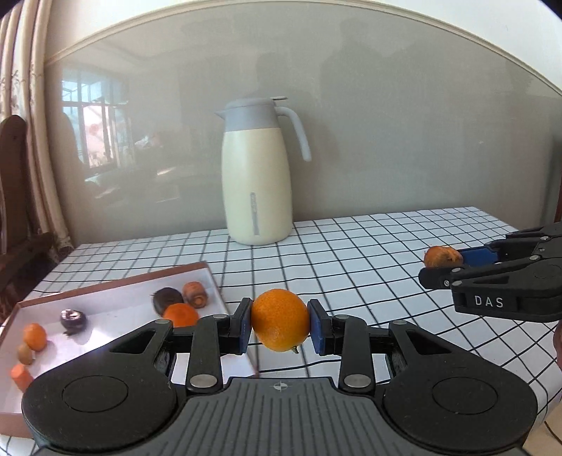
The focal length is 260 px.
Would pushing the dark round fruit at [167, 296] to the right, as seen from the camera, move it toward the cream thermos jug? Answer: Yes
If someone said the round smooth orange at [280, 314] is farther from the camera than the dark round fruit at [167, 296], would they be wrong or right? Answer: Wrong
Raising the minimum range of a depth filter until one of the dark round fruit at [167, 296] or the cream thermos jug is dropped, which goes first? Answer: The dark round fruit
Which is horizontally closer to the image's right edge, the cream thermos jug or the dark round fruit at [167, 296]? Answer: The cream thermos jug
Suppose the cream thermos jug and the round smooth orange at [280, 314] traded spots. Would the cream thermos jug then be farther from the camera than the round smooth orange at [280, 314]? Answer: No
